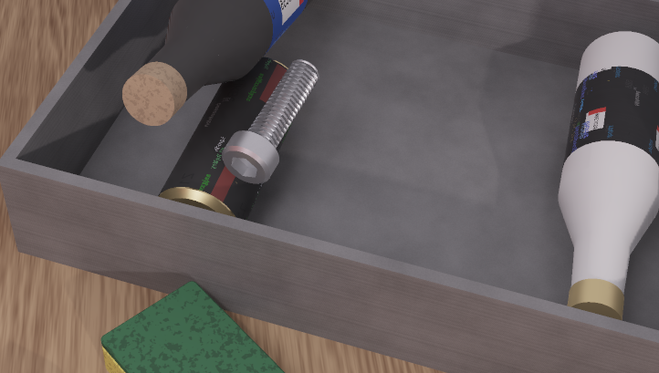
<question>Along the viewing direction, how far away is the bottle @ (217, 37)? A rough figure will do.</question>
<answer>0.56 m</answer>
<question>Let me know whether the surface at (258, 252) is farther from the camera than 0.2 m.</question>
<answer>yes</answer>
<question>Does the surface at (283, 62) fall at a range of less than 2 m from the camera?</question>
<answer>yes</answer>
<question>From this vantage point, how far off is the bolt @ (270, 126)? A rough figure will do.</question>
<answer>0.56 m</answer>
<question>The bottle @ (217, 37) is how far from the surface at (283, 62)? A rough figure will do.</question>
<answer>0.16 m</answer>
<question>Which is farther out, the surface at (187, 296) or the surface at (389, 56)?</question>
<answer>the surface at (389, 56)</answer>
